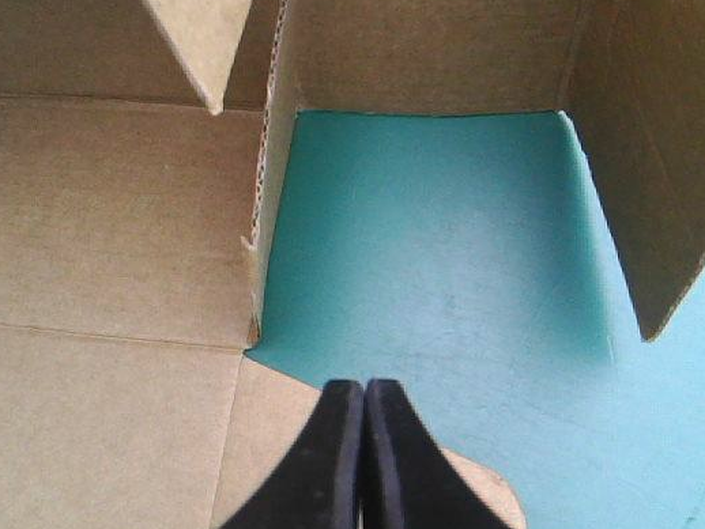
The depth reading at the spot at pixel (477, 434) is 221 millimetres.
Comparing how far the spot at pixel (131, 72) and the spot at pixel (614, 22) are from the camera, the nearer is the spot at pixel (614, 22).
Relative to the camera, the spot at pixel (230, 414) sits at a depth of 231 millimetres.
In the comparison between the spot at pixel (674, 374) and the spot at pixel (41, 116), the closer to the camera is the spot at pixel (674, 374).
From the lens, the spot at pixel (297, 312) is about 242 millimetres away.
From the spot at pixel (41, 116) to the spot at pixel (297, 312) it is 140 millimetres.
